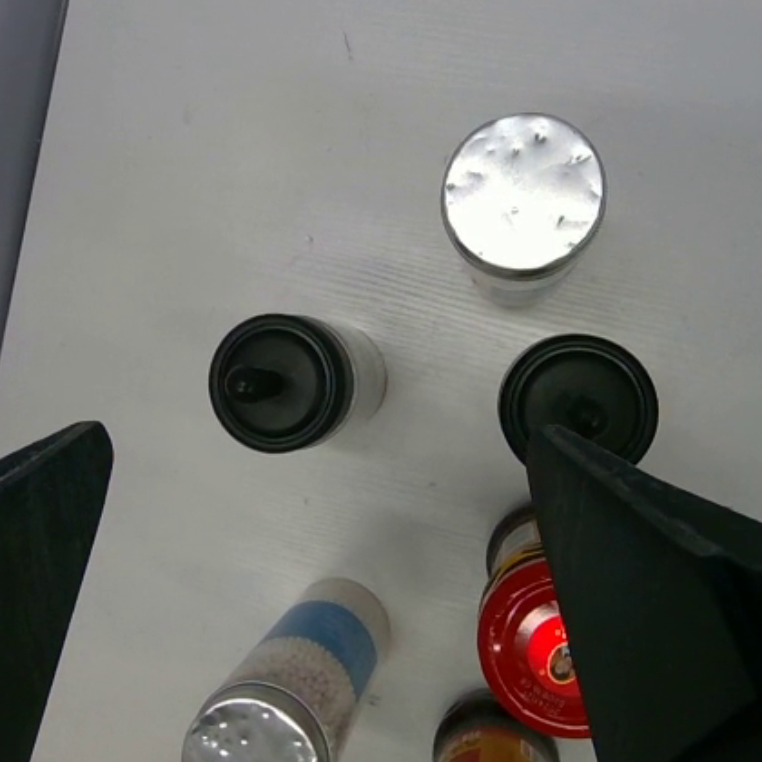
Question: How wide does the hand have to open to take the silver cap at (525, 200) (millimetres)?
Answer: 58 mm

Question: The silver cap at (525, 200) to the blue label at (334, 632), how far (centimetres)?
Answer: 21.8 cm

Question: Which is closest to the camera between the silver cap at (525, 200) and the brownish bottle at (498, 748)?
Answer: The silver cap

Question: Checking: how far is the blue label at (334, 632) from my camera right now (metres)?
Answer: 0.339 m

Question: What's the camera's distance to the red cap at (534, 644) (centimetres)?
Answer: 25.5 cm

